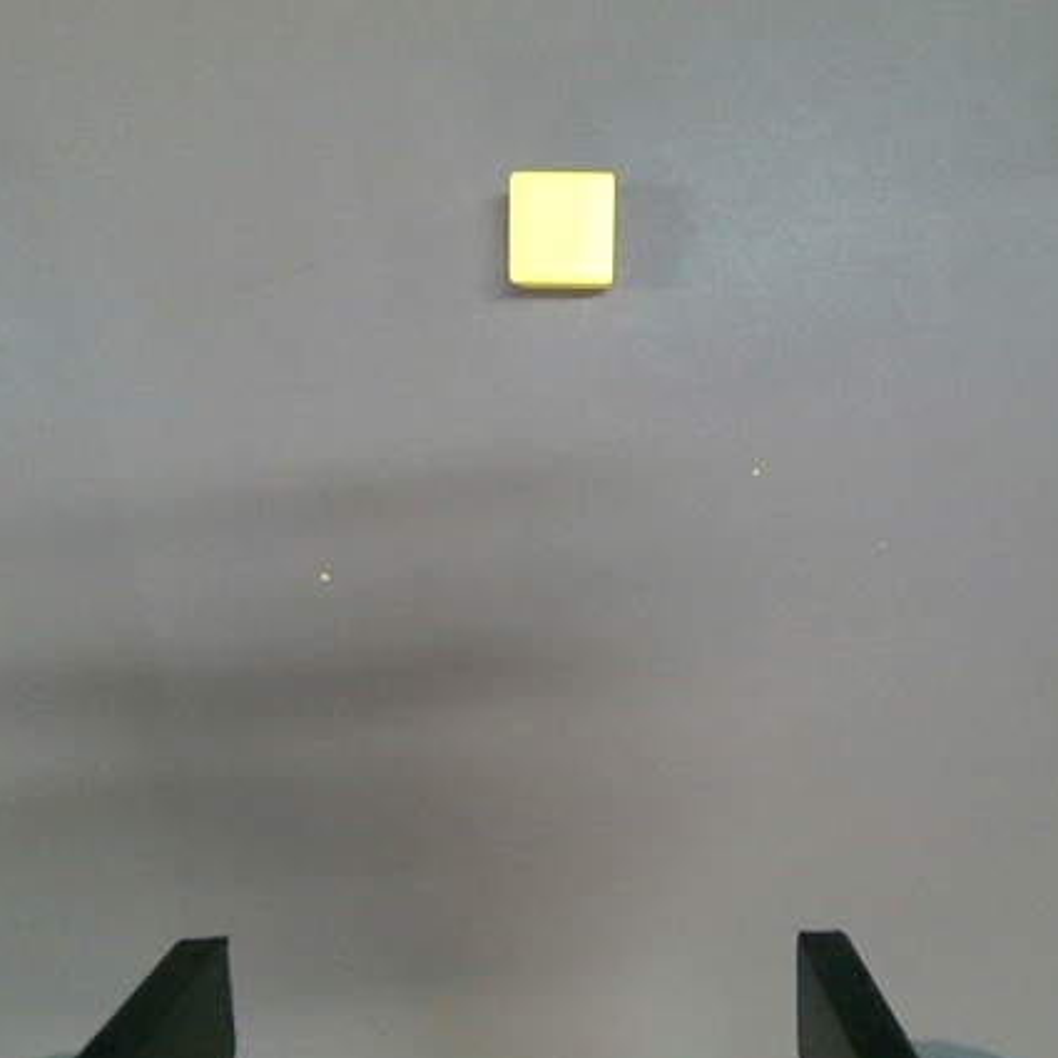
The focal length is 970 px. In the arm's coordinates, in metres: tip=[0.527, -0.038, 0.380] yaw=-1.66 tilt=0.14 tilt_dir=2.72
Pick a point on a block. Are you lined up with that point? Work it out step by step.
Block: at (563, 227)
Spot straight below the gripper: (583, 539)
Offset right in the picture ~ -0.007 m
Offset up in the picture ~ 0.158 m
Picture right, in the arm's axes = (cos(yaw), sin(yaw)) = (cos(-1.66), sin(-1.66)) = (-0.089, -0.996)
Picture up, in the arm's axes = (-sin(yaw), cos(yaw)) = (0.996, -0.089)
Move = offset right * picture right + offset up * picture up = -0.007 * (-0.089, -0.996) + 0.158 * (0.996, -0.089) = (0.158, -0.007) m
New position = tip + move = (0.527, -0.038) + (0.158, -0.007) = (0.685, -0.045) m
Distance to move = sqrt(0.158**2 + (-0.007)**2) = 0.158 m
Lined up (within 0.02 m)? 0.158 >= 0.02, so no
